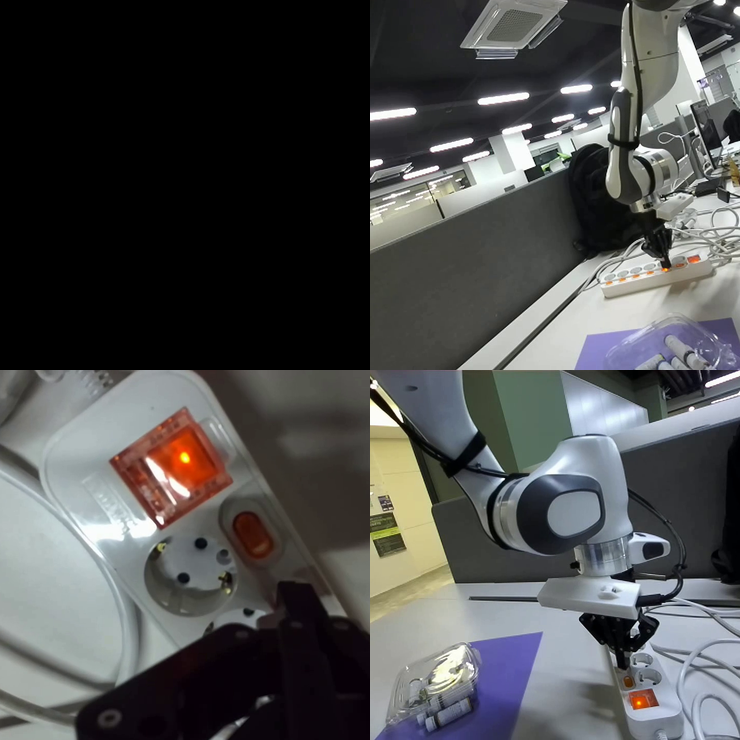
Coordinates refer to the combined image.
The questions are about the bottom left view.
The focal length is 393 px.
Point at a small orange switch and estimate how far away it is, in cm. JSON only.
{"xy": [253, 535], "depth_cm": 16.1}
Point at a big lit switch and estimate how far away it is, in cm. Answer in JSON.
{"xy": [190, 467], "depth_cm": 14.8}
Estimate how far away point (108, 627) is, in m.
0.217
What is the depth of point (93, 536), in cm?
15.7
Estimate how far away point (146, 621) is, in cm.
21.4
